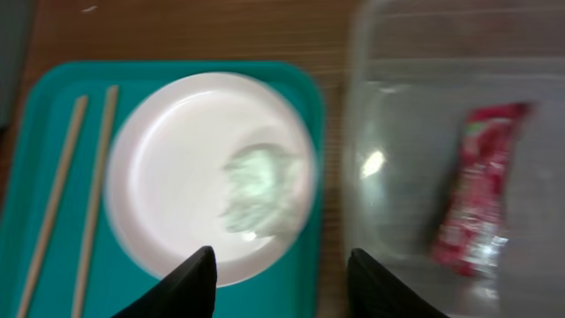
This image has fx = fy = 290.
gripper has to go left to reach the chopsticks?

Yes

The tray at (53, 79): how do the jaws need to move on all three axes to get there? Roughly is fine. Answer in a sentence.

It's 24 cm left, 2 cm up and 23 cm forward.

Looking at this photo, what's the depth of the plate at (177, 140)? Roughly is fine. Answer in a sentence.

The plate sits about 27 cm away.

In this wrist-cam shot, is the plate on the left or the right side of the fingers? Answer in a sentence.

I'm going with left.

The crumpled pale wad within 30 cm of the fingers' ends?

Yes

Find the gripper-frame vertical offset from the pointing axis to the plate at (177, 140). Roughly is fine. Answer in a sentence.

The up/down move of the end effector in its own frame that lines it up with the plate at (177, 140) is 3 cm down.

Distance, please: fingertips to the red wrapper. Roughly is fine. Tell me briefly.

Roughly 18 cm.

